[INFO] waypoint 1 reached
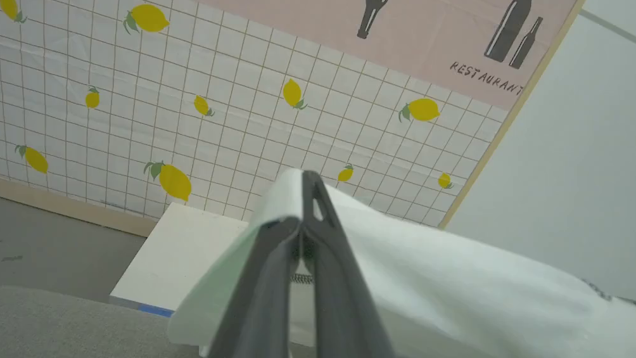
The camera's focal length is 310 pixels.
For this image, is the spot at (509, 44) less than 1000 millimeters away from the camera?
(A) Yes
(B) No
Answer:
A
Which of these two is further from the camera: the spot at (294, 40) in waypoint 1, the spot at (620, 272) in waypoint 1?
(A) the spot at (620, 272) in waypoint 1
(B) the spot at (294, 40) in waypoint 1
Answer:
A
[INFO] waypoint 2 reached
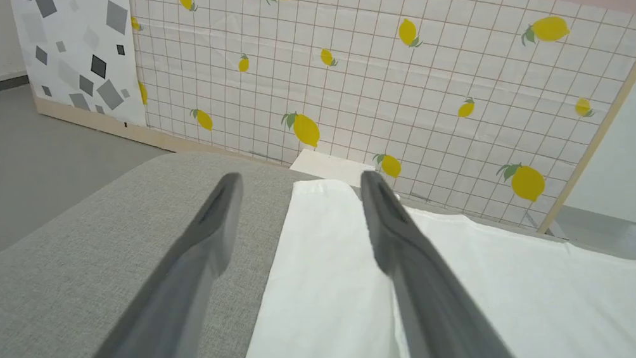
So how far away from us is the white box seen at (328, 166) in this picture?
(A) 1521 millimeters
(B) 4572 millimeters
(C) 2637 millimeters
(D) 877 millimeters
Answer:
D
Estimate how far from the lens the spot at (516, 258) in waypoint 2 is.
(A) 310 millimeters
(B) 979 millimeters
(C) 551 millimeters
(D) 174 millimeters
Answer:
A
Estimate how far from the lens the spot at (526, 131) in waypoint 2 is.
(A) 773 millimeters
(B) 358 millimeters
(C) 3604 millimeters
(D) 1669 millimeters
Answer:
A
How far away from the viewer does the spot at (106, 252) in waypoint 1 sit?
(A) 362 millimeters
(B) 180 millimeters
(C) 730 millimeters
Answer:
C
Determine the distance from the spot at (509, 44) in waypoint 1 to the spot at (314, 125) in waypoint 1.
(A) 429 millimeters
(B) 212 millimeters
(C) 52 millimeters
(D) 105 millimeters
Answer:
A
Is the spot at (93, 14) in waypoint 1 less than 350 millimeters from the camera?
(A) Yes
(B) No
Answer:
B
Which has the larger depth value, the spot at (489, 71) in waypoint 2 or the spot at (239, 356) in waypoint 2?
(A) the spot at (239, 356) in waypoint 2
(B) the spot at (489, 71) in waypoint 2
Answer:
B
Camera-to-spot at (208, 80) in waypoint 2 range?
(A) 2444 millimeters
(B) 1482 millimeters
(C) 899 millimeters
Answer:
C
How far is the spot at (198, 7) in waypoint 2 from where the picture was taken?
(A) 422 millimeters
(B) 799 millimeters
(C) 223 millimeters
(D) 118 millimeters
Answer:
B
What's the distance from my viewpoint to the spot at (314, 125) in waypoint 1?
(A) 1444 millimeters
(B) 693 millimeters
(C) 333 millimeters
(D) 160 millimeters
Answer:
B
